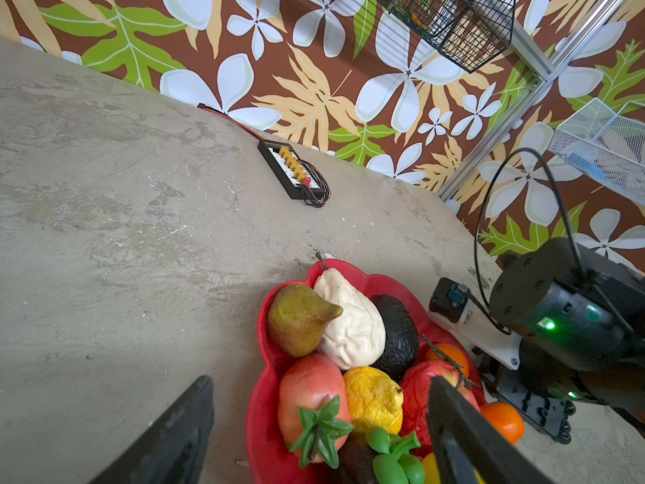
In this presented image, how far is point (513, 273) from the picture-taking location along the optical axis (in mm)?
220

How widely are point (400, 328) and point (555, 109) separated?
2.596 ft

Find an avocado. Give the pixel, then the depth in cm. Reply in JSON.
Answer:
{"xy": [398, 335], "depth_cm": 27.6}

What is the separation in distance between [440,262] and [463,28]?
0.458 m

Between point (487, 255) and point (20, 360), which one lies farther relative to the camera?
point (487, 255)

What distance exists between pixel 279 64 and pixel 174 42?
183 mm

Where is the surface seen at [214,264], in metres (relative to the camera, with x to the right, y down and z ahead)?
(-0.114, 0.022, 0.286)

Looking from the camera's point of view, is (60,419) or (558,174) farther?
(558,174)

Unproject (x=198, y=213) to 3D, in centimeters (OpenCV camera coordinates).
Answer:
(-14.8, -3.2, 32.2)

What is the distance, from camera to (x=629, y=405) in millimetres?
191

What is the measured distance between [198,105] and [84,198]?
32.5cm

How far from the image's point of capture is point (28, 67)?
0.348 m

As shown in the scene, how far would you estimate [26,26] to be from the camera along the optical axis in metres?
0.393

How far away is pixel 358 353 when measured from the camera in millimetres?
242

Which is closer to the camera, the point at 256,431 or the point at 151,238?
the point at 256,431

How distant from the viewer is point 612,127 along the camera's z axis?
1.984 feet

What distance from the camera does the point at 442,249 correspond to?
1.971ft

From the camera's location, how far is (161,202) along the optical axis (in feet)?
1.005
